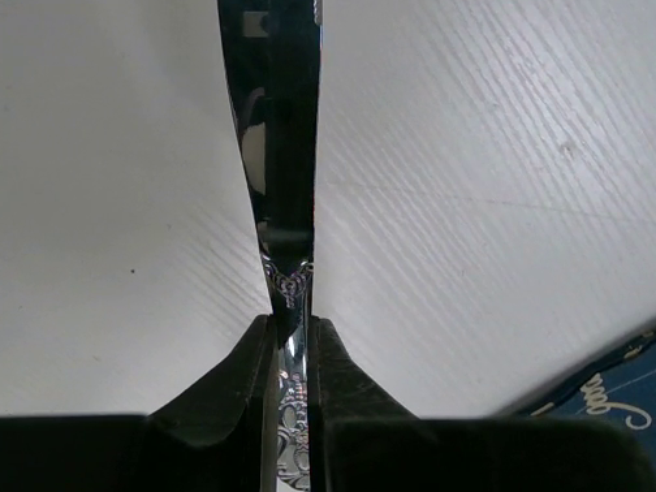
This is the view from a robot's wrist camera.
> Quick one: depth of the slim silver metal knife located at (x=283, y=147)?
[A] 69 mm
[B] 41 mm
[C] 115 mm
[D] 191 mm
C
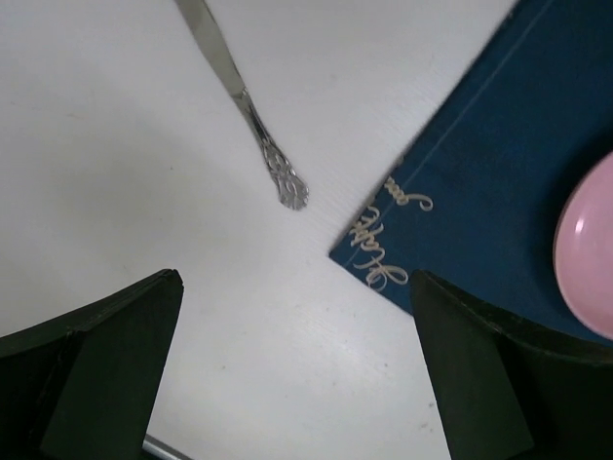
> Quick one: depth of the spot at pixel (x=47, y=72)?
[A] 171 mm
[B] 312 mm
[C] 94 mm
B
